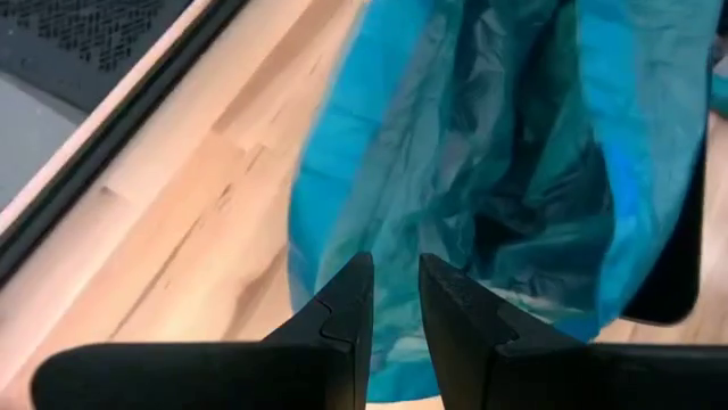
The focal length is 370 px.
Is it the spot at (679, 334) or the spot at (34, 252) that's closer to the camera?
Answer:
the spot at (34, 252)
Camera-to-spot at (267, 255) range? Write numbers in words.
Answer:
thirty-seven centimetres
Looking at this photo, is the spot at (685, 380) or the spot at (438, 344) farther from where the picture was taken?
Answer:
the spot at (438, 344)
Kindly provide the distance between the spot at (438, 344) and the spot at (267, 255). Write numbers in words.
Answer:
thirty centimetres
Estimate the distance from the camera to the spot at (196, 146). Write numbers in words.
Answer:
thirty-seven centimetres
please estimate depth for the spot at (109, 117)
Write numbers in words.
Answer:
thirty-four centimetres
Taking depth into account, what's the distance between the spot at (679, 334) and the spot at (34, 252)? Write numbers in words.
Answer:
seventy-one centimetres
